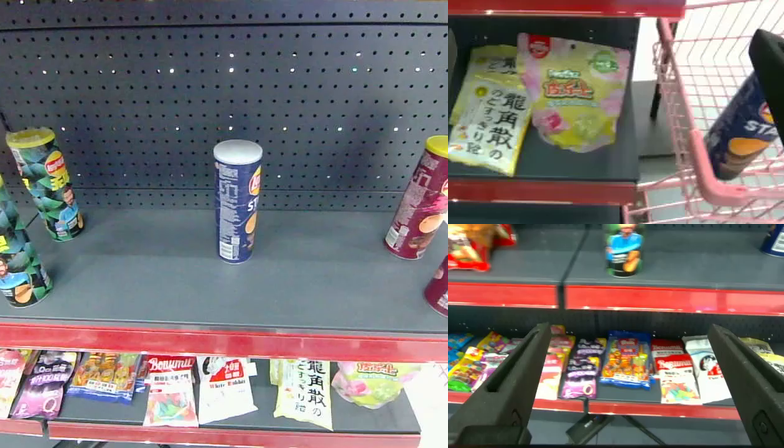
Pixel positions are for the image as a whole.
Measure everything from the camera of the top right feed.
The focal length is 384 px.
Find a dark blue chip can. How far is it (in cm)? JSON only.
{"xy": [739, 135], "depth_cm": 45.5}
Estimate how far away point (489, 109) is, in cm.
68.5
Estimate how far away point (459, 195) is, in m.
0.644
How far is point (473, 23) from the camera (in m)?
0.773
